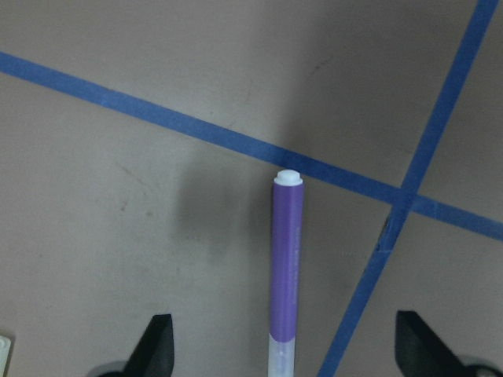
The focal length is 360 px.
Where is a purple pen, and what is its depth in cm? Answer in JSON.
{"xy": [288, 186], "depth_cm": 19.7}
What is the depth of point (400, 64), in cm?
18.9
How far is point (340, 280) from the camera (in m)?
0.217
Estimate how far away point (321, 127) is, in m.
0.197
